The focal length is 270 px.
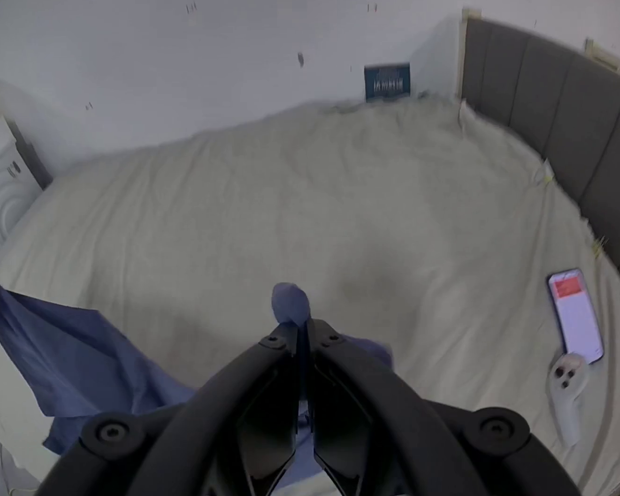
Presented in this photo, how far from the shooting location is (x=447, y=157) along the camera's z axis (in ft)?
1.763

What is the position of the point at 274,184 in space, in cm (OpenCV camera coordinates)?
(-8.0, -14.4, 59.1)

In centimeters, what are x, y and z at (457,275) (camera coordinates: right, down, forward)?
(22.5, 4.8, 37.2)

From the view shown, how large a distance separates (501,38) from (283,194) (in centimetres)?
72.2

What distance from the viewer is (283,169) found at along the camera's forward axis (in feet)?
2.051

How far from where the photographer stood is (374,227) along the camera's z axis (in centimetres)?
46.0

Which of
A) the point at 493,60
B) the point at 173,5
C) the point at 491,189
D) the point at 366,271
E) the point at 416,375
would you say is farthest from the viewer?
the point at 173,5

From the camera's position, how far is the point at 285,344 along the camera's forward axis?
0.092m

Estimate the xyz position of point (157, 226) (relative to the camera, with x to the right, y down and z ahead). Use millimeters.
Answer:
(-361, -41, 566)

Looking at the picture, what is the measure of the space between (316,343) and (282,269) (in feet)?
1.175

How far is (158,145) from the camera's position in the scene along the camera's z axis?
964 millimetres

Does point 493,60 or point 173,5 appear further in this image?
point 173,5

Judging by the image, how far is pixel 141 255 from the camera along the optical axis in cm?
51.5

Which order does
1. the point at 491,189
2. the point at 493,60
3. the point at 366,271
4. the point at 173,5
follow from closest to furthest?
the point at 366,271 < the point at 491,189 < the point at 493,60 < the point at 173,5

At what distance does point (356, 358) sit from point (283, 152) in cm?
66.9

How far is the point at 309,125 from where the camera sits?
0.760 meters

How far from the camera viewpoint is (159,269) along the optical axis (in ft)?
1.581

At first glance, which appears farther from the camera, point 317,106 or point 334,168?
point 317,106

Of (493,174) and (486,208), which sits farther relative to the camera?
(493,174)

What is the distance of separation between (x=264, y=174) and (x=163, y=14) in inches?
29.16

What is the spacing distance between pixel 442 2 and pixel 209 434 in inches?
44.27

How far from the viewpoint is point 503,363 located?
280 mm

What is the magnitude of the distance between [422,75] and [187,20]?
0.889 meters
